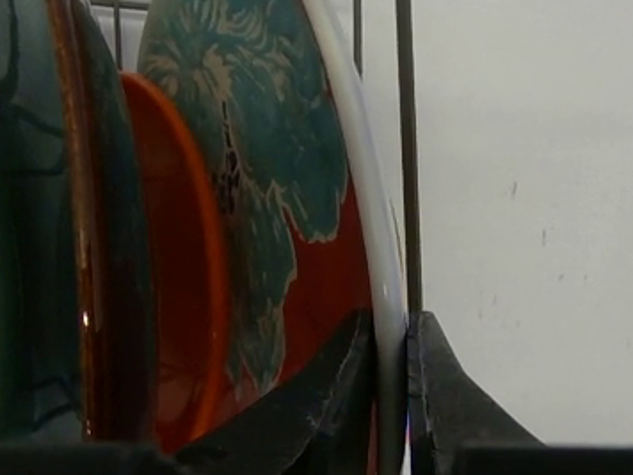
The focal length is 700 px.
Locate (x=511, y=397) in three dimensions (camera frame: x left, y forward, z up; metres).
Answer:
(-0.119, 0.416, -0.098)

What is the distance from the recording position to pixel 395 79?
38.5cm

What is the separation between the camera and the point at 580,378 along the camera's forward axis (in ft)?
1.426

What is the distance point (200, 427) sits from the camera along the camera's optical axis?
0.662 feet

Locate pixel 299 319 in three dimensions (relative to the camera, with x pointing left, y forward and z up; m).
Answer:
(0.004, 0.168, -0.019)

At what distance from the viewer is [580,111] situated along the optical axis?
0.430 m

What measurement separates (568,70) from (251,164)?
0.311m

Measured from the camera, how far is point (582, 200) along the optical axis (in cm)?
43.2

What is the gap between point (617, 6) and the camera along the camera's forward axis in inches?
17.26

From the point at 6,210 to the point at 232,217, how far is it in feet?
0.181

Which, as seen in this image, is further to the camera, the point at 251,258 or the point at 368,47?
the point at 368,47

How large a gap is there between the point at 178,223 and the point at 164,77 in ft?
0.167

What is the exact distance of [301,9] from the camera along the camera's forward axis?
156 millimetres

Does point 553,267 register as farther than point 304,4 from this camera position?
Yes

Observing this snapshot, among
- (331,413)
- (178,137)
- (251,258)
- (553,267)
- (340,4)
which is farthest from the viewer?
(553,267)

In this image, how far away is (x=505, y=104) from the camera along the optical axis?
410 millimetres

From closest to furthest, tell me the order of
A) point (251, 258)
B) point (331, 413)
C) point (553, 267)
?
point (331, 413)
point (251, 258)
point (553, 267)

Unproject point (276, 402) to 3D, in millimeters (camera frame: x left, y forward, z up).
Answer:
(5, 94, -22)

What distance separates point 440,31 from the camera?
394 millimetres

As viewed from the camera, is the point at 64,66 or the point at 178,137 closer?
the point at 64,66

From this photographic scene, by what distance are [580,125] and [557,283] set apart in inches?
4.06

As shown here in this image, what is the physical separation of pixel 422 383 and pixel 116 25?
28.1 centimetres

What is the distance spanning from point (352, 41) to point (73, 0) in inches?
9.73
